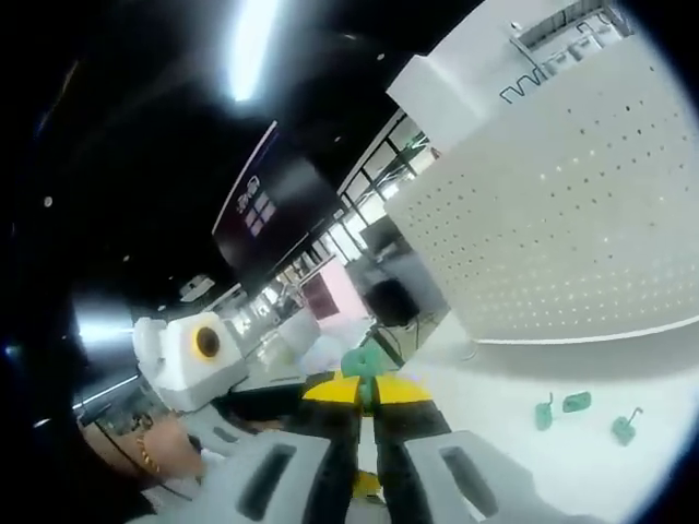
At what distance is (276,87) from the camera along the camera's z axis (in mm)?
1640

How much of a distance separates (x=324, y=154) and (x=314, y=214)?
3.444 metres

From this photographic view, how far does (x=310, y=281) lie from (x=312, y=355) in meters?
0.280

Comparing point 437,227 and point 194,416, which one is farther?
point 437,227

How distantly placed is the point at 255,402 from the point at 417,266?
2.538 meters

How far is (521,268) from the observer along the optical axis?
0.952 ft

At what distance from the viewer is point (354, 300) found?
0.719 metres

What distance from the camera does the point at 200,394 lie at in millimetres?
111

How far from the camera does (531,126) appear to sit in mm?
171

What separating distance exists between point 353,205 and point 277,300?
2911 mm

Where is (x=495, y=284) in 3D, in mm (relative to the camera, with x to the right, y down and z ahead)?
(222, 28, 347)

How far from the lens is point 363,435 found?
411 millimetres

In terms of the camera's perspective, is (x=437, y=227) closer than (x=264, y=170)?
Yes

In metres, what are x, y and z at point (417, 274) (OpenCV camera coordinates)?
(0.611, 0.073, 2.586)

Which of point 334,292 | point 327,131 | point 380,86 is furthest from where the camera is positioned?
point 327,131

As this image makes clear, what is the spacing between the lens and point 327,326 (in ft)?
2.887

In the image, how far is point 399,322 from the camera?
265.7 cm

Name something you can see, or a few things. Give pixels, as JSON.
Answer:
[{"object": "table", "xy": [513, 448]}, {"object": "panel", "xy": [568, 229]}]
